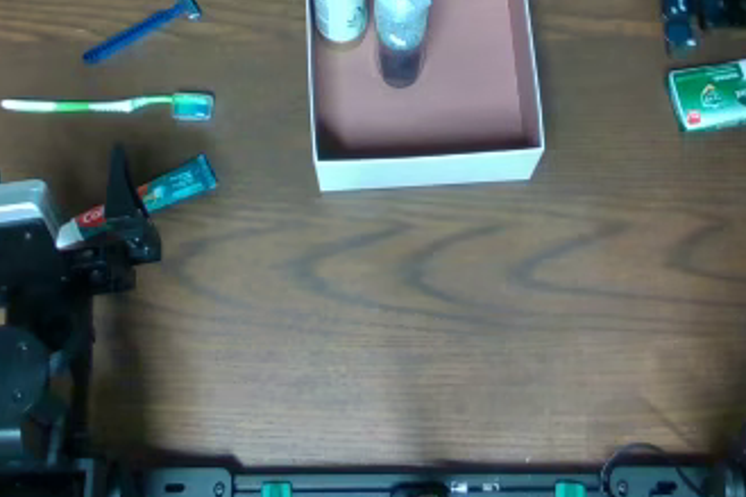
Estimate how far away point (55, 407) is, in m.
0.621
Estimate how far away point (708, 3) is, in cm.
74.5
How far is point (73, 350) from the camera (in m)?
0.677
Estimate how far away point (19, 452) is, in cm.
59.3
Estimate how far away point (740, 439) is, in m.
0.716
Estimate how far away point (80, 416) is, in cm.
66.5
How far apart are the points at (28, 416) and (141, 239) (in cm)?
15.4
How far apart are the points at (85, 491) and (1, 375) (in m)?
0.103
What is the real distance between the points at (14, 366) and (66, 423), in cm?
8.1
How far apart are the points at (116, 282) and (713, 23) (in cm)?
46.0
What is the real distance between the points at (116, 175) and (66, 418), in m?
0.166
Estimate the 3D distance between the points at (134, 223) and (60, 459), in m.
0.157
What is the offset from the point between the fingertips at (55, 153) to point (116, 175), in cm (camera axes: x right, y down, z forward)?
5.3, 1.4, -3.3
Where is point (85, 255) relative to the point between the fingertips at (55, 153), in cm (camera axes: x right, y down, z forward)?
3.9, 6.5, -6.5
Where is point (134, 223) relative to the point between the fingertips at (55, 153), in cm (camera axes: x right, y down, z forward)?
7.1, 4.5, -5.7
